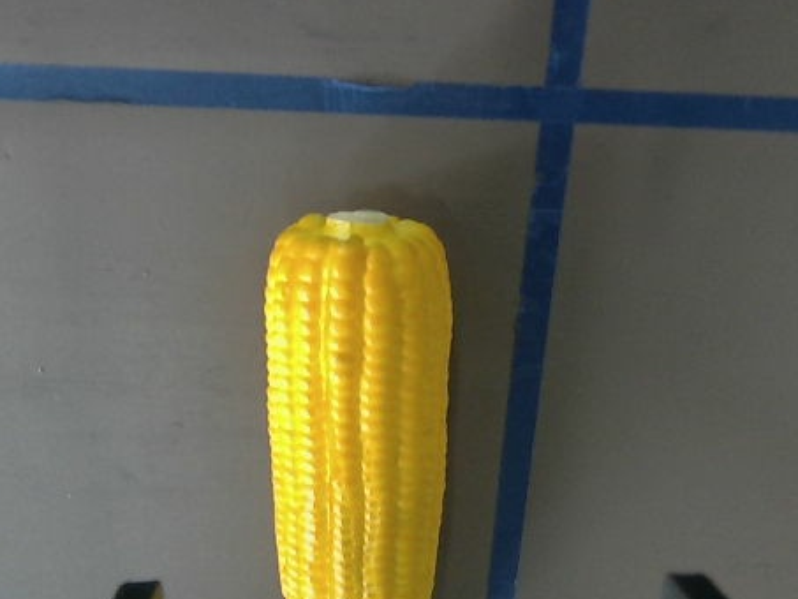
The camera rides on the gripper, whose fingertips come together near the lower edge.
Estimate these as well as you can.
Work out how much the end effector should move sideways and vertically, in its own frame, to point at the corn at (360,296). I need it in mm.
left 8, then up 55
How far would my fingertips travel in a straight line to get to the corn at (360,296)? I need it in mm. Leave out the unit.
71
